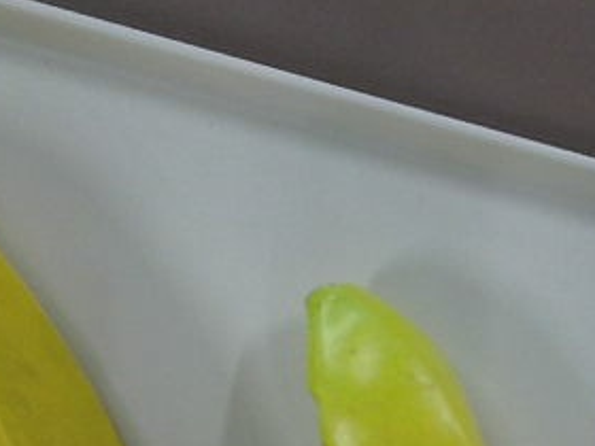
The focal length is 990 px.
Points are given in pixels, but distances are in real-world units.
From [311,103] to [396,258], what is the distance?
4.1 cm

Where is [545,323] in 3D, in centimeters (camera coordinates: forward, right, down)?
(22.6, 5.7, 2.4)

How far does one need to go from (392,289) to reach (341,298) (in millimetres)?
23

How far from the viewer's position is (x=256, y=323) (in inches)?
9.18

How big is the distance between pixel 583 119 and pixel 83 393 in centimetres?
12.8

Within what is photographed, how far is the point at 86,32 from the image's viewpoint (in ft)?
0.770

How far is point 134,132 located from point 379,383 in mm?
84

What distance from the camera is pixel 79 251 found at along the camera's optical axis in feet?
0.781

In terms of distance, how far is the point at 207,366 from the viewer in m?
0.234

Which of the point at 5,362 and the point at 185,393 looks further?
the point at 185,393

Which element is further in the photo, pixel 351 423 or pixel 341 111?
pixel 341 111

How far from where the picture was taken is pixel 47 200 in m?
0.240

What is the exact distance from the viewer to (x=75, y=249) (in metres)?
0.238

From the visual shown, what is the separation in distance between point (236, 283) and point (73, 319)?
0.123ft

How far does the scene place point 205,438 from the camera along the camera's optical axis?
0.233 metres

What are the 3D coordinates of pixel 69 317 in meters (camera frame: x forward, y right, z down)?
(0.237, -0.051, 0.021)

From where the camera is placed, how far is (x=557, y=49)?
9.11 inches

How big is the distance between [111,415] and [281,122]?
0.076 meters

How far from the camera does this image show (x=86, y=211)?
0.239 metres

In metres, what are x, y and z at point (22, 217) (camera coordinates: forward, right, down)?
(0.240, -0.062, -0.002)
